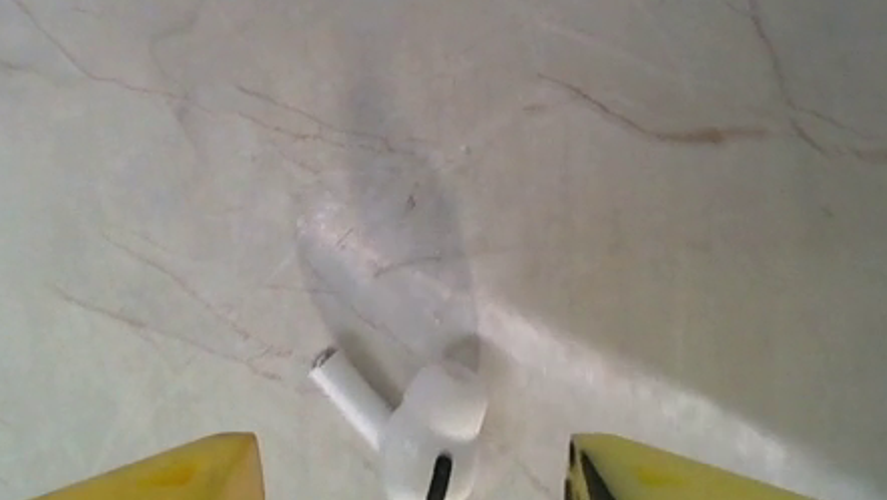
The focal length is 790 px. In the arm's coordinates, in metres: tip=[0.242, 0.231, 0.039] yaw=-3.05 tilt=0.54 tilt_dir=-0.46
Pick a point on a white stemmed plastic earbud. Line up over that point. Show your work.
White stemmed plastic earbud: pixel (424, 440)
Going straight down, the gripper lands at: (506, 371)
Offset right in the picture: about -0.010 m
Offset up in the picture: about -0.009 m
Picture right, in the arm's axes = (cos(yaw), sin(yaw)) = (cos(-3.05), sin(-3.05)) = (-0.996, -0.091)
Picture up, in the arm's axes = (-sin(yaw), cos(yaw)) = (0.091, -0.996)
Move = offset right * picture right + offset up * picture up = -0.010 * (-0.996, -0.091) + (-0.009) * (0.091, -0.996) = (0.009, 0.010) m
Target = tip + move = (0.242, 0.231) + (0.009, 0.010) = (0.251, 0.241) m
Length of the move = sqrt(0.009^2 + 0.010^2) = 0.013 m
Already lined up (within 0.02 m)? 0.013 < 0.02, so yes
